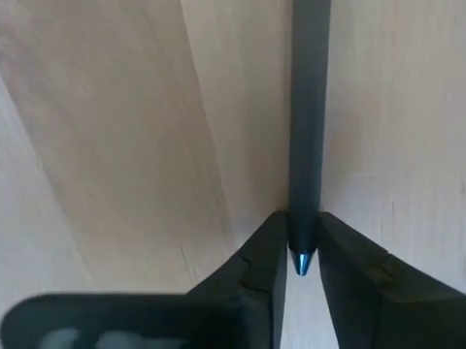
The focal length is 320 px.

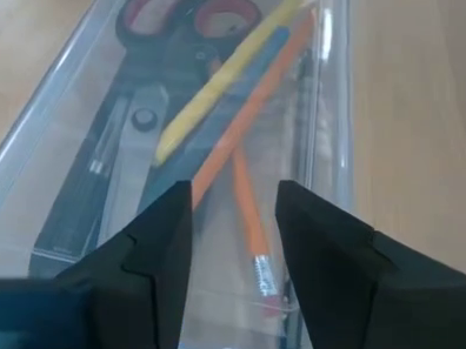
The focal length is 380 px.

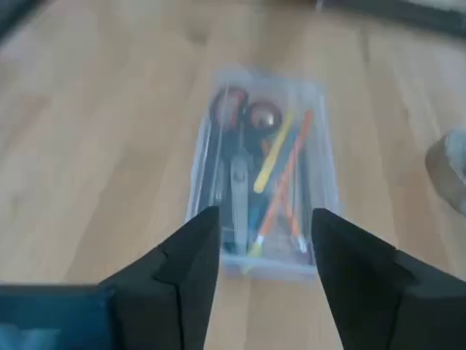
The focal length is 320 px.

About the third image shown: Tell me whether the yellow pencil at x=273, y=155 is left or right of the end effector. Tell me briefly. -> Looks like right.
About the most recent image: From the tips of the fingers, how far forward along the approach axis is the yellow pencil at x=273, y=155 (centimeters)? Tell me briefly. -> It's 24.3 cm.
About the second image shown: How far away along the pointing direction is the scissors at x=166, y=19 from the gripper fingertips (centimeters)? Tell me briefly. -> Approximately 14.0 cm.
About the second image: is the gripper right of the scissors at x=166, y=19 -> Yes.
